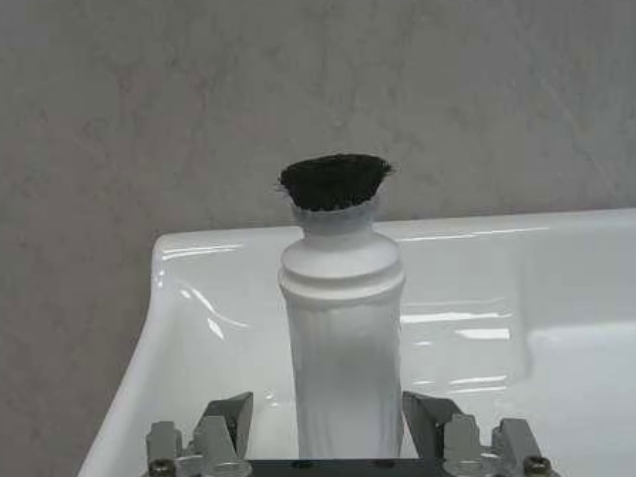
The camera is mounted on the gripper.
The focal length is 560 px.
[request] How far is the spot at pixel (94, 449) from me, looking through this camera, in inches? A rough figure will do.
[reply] The camera is 8 inches from the spot at pixel (94, 449).
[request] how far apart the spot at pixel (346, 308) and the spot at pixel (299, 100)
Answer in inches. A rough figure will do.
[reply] Roughly 8 inches.
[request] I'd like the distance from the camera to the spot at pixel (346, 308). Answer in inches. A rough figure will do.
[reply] It's about 6 inches away.
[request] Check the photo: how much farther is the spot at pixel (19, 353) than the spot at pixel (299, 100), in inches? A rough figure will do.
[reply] By about 2 inches.
